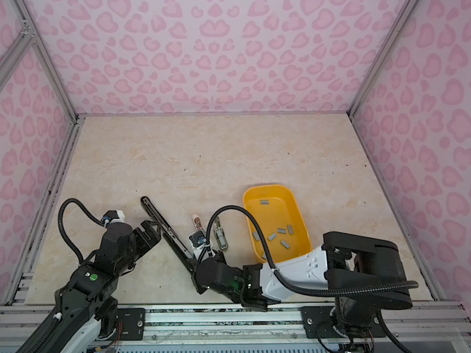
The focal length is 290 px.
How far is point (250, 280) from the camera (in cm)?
63.3
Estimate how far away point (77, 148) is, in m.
1.136
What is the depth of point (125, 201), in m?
0.977
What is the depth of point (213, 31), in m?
0.994
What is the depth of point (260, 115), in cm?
124.0
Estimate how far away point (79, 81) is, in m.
1.144
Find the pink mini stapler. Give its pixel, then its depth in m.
(196, 218), 0.869 m
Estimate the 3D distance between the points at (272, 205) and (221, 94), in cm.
49.0
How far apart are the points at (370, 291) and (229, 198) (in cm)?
57.2
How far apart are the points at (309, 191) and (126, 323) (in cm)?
68.7
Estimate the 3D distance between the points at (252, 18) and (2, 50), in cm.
76.6
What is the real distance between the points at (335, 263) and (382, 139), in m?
0.796
